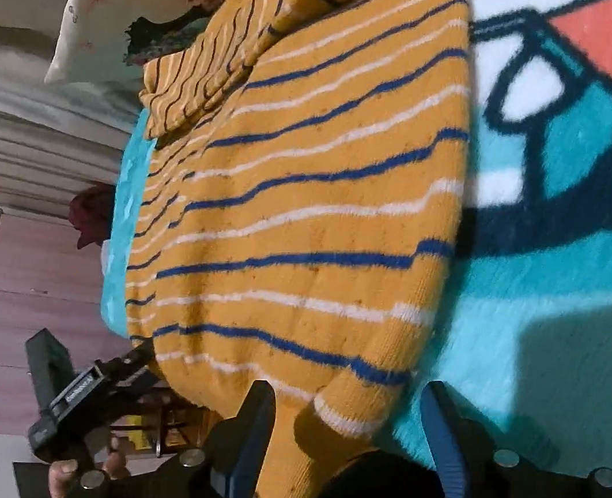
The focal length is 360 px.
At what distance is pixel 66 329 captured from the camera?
61.79 inches

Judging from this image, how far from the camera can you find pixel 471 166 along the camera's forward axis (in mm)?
120

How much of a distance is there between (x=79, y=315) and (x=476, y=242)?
6.582 ft

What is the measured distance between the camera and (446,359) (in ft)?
0.37

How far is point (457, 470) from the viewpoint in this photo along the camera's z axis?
68mm

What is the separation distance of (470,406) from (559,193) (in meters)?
0.08

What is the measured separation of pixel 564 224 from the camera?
9.1 cm

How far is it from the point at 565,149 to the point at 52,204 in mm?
1923

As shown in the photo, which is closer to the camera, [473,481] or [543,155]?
[473,481]

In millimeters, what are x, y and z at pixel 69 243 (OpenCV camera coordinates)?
(-1266, -72, 1608)

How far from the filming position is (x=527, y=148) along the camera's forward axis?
104 mm

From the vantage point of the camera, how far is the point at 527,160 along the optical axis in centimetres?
10.3

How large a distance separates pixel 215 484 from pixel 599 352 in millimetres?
112

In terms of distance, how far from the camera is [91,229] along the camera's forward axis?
1.36 meters

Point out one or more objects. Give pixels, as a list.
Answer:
- sweater (307, 198)

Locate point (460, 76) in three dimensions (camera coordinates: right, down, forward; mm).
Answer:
(59, -71, 122)

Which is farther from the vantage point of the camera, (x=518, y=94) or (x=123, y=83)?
(x=123, y=83)

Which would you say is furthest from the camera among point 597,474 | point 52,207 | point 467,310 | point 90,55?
point 52,207
